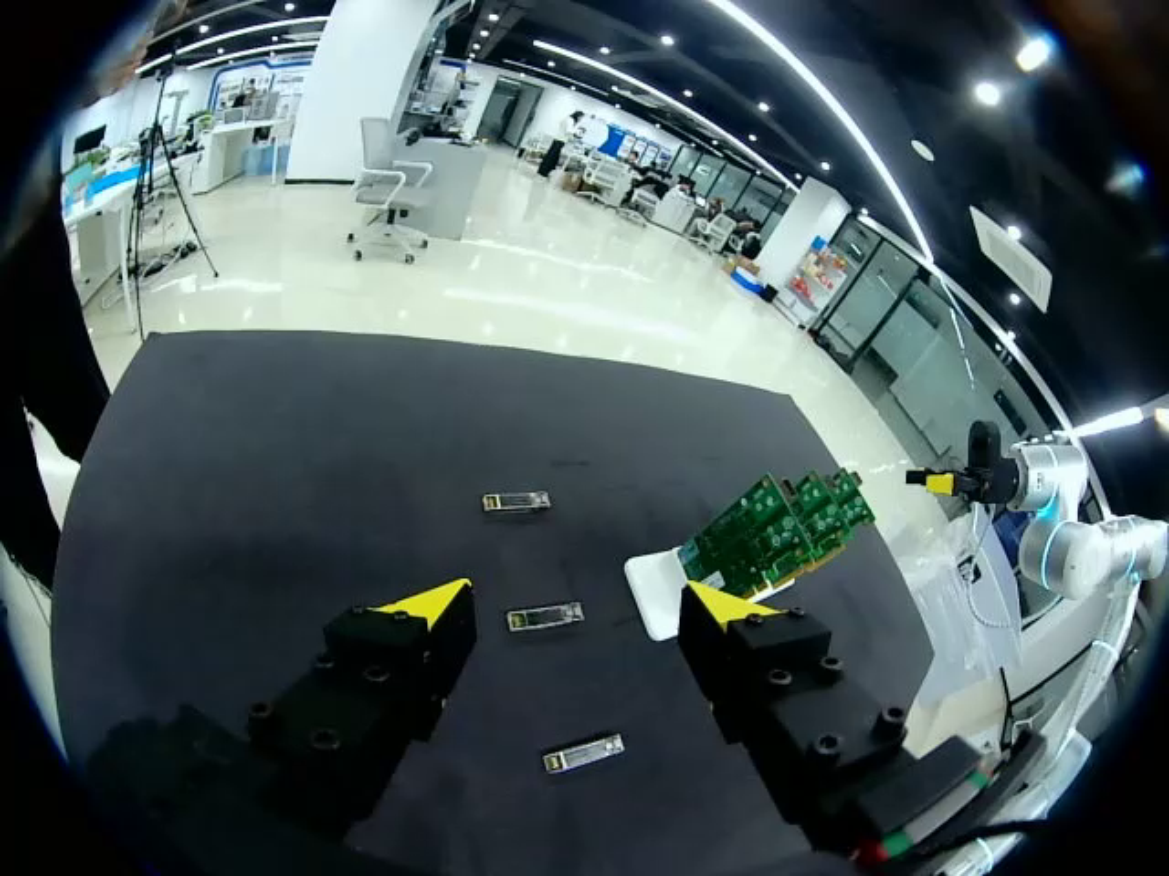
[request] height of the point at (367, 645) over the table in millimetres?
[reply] 179 mm
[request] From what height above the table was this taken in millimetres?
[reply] 273 mm
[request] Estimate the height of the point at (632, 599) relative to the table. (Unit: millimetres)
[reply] 0 mm
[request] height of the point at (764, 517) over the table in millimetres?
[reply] 129 mm
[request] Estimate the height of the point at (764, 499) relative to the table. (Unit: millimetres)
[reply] 137 mm
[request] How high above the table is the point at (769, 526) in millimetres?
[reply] 129 mm
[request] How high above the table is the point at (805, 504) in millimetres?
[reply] 126 mm
